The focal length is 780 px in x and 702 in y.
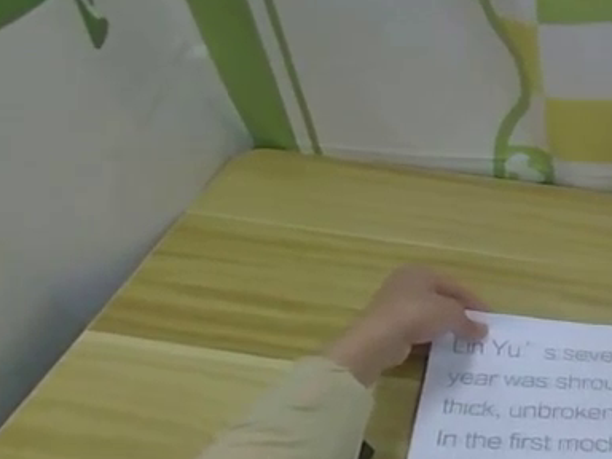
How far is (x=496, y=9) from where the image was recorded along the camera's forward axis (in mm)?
581

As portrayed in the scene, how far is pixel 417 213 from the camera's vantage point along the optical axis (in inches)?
27.34

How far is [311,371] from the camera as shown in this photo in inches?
16.79

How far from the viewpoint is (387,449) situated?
0.513m

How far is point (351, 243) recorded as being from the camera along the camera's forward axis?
68.4cm

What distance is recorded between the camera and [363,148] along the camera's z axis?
753 mm

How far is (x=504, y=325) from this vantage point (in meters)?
0.562
